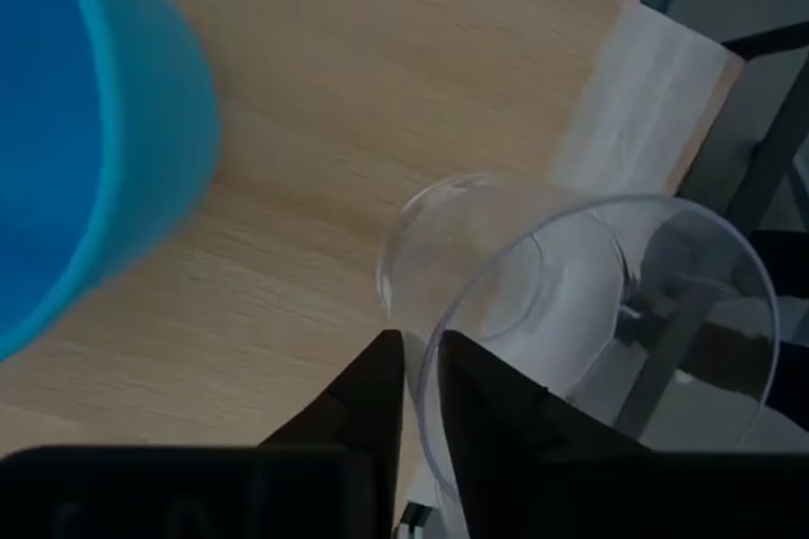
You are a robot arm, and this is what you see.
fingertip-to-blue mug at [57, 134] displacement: Left by 4.0in / up by 1.8in / forward by 1.7in
